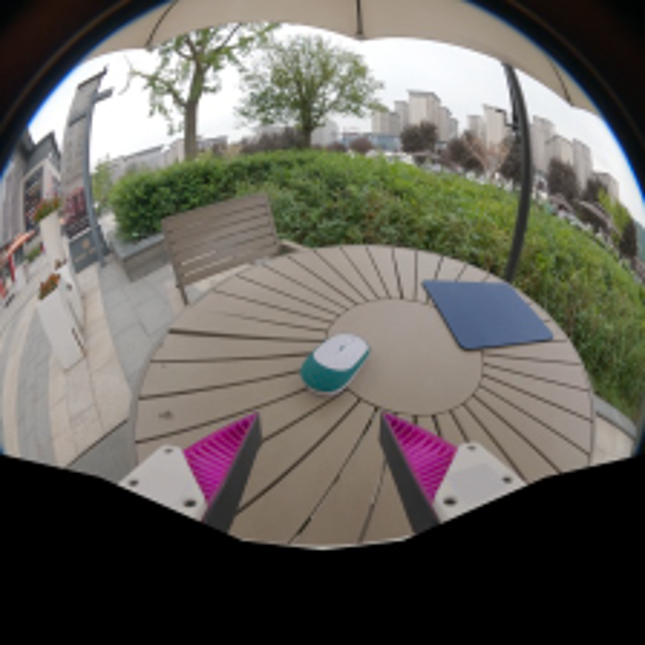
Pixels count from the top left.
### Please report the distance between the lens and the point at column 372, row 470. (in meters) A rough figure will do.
The depth of the point at column 372, row 470 is 0.21 meters.

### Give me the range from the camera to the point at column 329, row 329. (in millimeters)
Measured from the camera, the point at column 329, row 329 is 377 millimeters away.

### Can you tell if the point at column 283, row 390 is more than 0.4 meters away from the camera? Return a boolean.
False

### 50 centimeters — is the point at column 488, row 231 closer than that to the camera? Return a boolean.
False

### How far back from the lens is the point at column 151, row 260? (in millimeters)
Measured from the camera, the point at column 151, row 260 is 2225 millimeters away.

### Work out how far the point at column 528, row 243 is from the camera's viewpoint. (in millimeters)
From where the picture was taken, the point at column 528, row 243 is about 1156 millimeters away.

